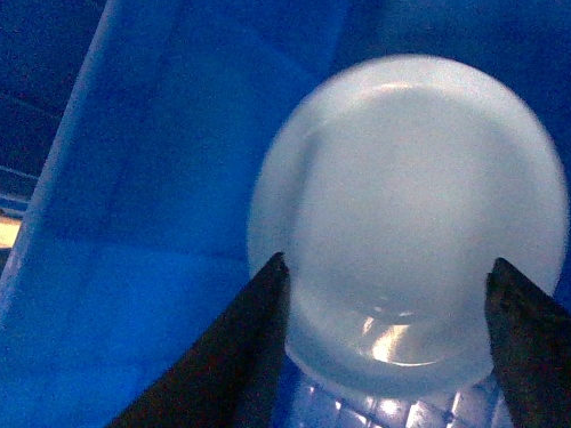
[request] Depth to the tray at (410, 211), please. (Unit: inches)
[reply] 11.1 in
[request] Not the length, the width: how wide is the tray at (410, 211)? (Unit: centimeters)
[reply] 18.5 cm
